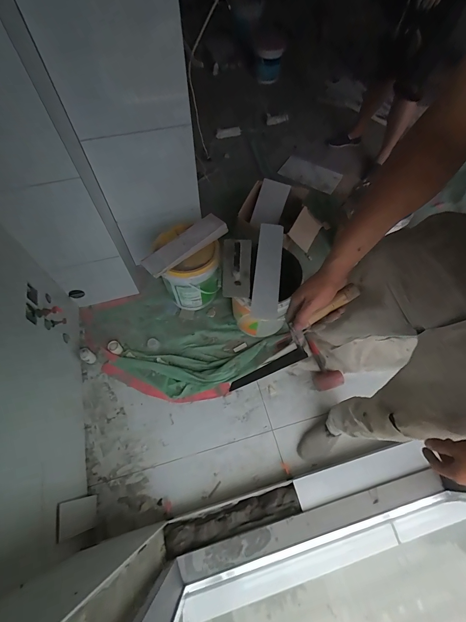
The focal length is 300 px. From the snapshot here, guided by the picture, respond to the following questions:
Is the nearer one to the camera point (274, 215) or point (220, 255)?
point (220, 255)

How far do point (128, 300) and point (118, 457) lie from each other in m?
0.764

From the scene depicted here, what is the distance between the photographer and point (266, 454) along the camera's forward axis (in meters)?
1.253

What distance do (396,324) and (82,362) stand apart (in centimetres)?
133.3

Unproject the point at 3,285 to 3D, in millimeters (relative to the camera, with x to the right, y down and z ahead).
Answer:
(-885, -99, 1139)

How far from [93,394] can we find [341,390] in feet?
3.740

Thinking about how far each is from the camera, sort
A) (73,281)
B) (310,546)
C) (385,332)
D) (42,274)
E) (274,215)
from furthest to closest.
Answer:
(274,215) → (73,281) → (42,274) → (310,546) → (385,332)

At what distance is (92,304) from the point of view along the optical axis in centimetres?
153.7

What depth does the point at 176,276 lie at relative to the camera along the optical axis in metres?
1.254

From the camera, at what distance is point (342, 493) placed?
111.4 cm

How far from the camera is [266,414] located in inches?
52.29

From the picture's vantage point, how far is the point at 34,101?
0.856 m

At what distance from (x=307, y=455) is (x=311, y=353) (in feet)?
1.471

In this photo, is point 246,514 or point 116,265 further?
point 116,265

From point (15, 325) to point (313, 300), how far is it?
1.260 m

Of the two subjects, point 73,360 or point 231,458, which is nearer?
point 231,458

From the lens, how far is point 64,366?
1368 millimetres

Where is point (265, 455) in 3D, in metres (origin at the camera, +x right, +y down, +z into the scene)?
(0.136, 0.609, 1.251)

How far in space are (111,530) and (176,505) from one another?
0.249 meters

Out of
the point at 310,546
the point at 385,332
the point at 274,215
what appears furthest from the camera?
the point at 274,215

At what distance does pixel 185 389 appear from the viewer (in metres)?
1.349

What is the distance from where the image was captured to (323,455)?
1.226 metres

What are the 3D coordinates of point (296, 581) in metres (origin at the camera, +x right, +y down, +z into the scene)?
(0.213, 0.900, 0.986)
